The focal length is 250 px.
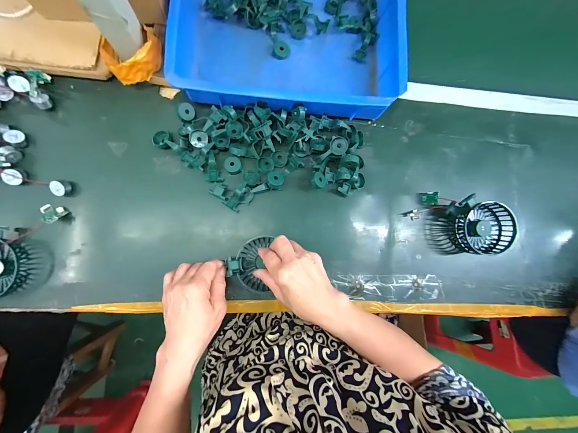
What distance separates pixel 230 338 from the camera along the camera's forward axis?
0.474 meters

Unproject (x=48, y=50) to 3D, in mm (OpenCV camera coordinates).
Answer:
(-379, -261, 388)

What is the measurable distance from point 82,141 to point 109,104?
7.5 cm

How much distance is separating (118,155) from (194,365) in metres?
0.347

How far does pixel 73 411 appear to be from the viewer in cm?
81.1

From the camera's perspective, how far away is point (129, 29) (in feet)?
1.134

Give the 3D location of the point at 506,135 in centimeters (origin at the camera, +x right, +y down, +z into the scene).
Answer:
(43.4, -16.2, 49.1)

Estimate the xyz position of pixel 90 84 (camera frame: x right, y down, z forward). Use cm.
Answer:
(-33.0, -22.0, 40.9)

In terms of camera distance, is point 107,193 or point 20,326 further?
point 20,326

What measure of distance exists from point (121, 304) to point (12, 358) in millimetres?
430

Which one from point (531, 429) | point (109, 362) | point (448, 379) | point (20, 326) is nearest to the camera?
point (448, 379)

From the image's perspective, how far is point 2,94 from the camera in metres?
0.384

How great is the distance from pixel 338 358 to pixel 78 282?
0.412 meters

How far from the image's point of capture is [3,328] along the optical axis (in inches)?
21.08

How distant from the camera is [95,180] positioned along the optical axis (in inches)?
15.88

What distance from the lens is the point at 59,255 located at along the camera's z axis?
15.28 inches

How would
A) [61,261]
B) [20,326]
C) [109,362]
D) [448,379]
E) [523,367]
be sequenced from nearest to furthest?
[448,379]
[61,261]
[20,326]
[523,367]
[109,362]

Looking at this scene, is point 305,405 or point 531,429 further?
point 531,429

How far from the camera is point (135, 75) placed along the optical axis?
382mm

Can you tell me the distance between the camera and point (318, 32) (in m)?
0.462

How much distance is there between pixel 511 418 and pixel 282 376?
68.27 inches

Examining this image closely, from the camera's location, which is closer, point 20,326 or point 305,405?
point 305,405

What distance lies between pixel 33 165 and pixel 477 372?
1940mm
